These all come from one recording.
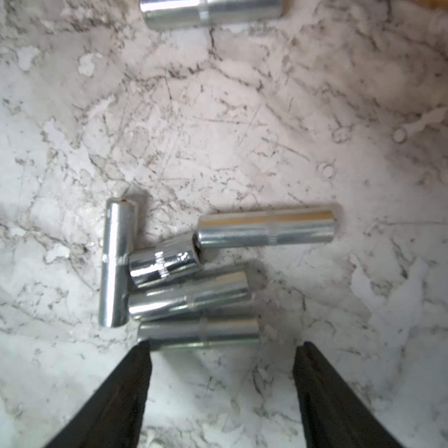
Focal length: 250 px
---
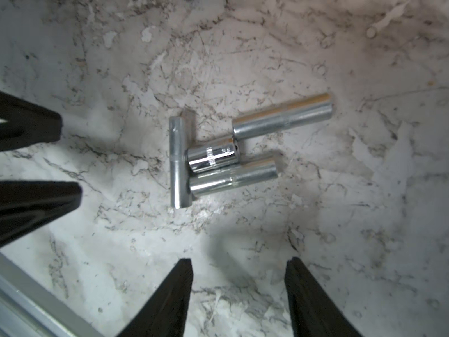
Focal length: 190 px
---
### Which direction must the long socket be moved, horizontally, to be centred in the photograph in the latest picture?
Left

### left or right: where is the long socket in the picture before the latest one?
Left

